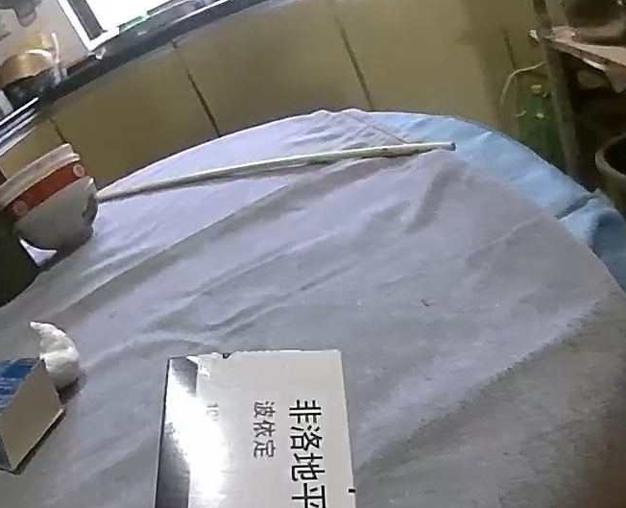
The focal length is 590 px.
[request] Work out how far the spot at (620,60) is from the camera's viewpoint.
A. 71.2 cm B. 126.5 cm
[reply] A. 71.2 cm
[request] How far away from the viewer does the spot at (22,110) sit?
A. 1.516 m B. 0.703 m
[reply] A. 1.516 m
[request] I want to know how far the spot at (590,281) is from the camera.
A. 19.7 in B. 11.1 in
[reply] B. 11.1 in
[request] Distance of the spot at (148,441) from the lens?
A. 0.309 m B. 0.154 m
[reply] A. 0.309 m
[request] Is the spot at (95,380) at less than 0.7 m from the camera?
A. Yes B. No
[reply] A. Yes
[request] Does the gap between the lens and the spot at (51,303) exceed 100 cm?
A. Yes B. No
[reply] B. No
